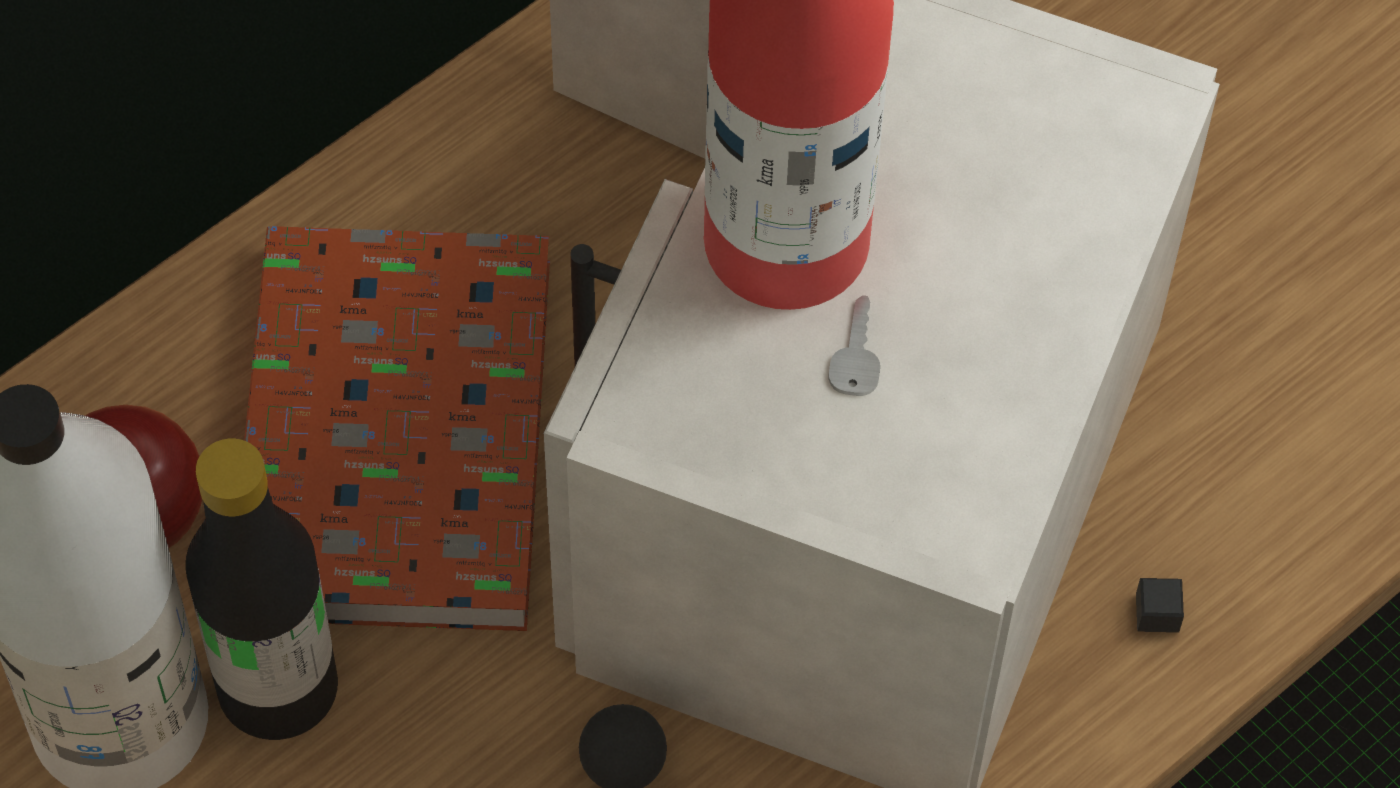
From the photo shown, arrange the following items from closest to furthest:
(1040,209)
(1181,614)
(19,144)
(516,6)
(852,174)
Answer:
(852,174) → (1040,209) → (1181,614) → (19,144) → (516,6)

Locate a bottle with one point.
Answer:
(258, 600)

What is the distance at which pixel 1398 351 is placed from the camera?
189.6 cm

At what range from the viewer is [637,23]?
6.123 feet

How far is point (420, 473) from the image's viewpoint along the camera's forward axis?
5.991ft

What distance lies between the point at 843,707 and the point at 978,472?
169 mm

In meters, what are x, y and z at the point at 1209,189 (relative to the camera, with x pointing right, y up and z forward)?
(0.273, 0.109, 1.943)

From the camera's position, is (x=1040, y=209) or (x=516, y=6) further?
(x=516, y=6)

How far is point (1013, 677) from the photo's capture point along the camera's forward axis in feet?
5.69

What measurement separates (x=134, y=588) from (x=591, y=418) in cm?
21.5

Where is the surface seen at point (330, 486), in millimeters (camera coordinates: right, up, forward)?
(-186, -46, 1822)

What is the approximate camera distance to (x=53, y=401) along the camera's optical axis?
4.983 feet

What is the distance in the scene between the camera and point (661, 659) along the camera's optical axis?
1.75m

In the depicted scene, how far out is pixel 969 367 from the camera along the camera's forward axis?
5.332 feet

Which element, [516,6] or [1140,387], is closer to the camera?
[1140,387]

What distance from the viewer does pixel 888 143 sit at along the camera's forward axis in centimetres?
168.2

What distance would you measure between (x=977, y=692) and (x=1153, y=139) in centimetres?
27.1

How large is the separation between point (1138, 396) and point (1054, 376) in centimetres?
26.7

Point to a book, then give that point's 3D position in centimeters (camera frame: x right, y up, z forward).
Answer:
[405, 416], at (-14.9, -1.1, 184.2)
